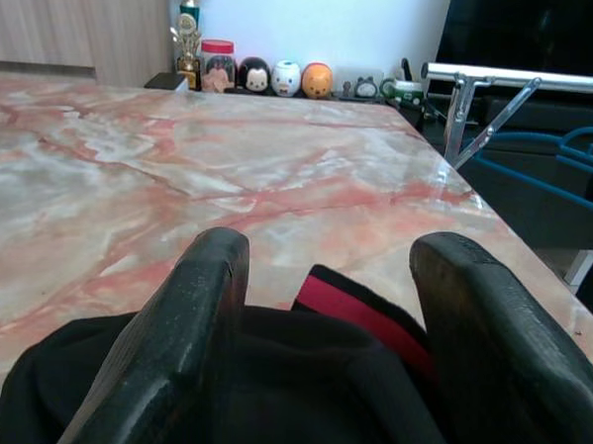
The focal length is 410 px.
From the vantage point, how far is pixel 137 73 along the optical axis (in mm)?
1012

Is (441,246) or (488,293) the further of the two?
(441,246)

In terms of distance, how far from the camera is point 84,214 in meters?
0.341

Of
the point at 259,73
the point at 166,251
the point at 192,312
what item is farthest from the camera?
the point at 259,73

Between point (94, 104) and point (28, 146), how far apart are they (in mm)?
180

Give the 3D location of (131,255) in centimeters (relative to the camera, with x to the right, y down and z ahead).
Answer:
(-12.1, 2.5, 29.7)

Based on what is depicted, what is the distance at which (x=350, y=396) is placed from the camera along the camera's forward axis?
133 millimetres

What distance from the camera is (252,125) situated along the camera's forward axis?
579 mm

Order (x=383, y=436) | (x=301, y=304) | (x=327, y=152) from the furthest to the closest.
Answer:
(x=327, y=152) > (x=301, y=304) > (x=383, y=436)

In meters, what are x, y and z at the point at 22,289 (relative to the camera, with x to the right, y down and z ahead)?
(-0.175, 0.043, 0.259)

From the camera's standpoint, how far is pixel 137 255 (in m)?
0.297

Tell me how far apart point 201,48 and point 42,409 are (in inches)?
45.37

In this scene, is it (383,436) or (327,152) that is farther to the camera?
(327,152)

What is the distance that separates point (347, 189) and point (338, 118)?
26.7 cm

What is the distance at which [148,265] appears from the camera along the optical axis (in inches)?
11.33

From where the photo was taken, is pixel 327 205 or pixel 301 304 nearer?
pixel 301 304

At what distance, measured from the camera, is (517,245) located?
13.69 inches

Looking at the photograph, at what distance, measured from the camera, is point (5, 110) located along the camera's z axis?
558 mm

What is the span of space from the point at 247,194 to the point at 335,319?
234 mm

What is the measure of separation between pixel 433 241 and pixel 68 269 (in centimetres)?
26.5

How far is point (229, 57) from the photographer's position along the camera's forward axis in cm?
119.4

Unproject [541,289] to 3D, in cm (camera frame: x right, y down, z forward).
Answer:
(18.4, 5.1, 29.6)

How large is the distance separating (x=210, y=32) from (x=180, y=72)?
210 mm
